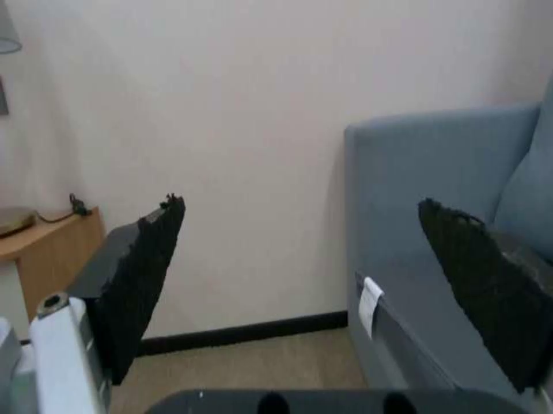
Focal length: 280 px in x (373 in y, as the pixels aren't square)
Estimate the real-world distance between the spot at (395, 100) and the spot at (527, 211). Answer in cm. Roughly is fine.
Approx. 44 cm
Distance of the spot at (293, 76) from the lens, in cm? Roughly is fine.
Approx. 91 cm
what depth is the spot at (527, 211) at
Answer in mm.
Approx. 693 mm
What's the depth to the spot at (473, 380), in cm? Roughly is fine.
Approx. 39 cm
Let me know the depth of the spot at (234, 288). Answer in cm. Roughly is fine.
Approx. 101 cm
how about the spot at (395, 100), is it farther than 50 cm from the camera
Yes
